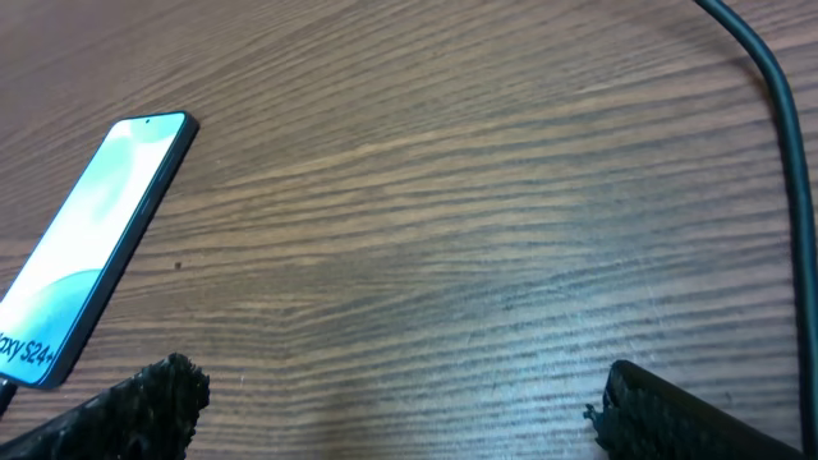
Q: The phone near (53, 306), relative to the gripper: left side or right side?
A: Left
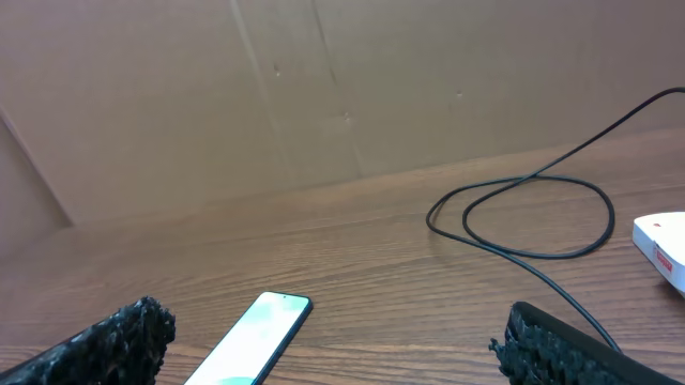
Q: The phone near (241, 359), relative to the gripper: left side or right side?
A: Left
